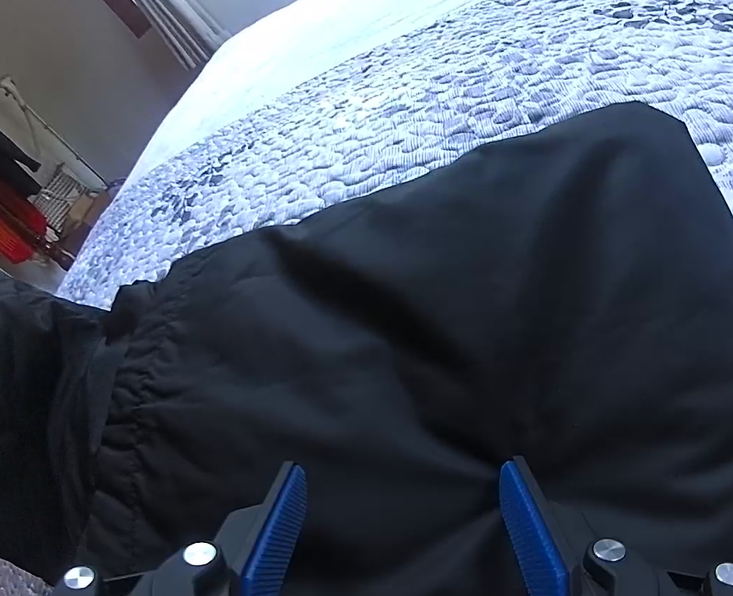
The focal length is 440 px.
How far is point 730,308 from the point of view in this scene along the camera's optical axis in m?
0.098

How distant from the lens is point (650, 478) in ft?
0.309

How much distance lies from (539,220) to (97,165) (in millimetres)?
2898

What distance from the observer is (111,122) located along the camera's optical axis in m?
2.061

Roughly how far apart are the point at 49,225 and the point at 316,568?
7.965ft

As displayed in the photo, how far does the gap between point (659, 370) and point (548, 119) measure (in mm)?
195

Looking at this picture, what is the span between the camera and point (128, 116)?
6.696 feet

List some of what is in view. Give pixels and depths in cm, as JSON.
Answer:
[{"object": "black pants", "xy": [439, 327], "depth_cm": 13.6}]

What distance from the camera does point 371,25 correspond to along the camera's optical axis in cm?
66.3

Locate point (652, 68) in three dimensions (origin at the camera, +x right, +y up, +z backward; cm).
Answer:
(19.4, 17.2, -22.5)

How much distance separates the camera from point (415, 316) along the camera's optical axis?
141mm

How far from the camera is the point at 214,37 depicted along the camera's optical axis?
162.1 centimetres

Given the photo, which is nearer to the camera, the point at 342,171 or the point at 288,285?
the point at 288,285

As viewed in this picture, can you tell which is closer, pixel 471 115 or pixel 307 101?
pixel 471 115

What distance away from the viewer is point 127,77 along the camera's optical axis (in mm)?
1857

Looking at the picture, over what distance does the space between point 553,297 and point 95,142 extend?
9.259ft

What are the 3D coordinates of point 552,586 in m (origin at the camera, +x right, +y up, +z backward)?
(0.034, -0.052, -0.061)

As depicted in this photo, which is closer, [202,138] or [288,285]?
[288,285]
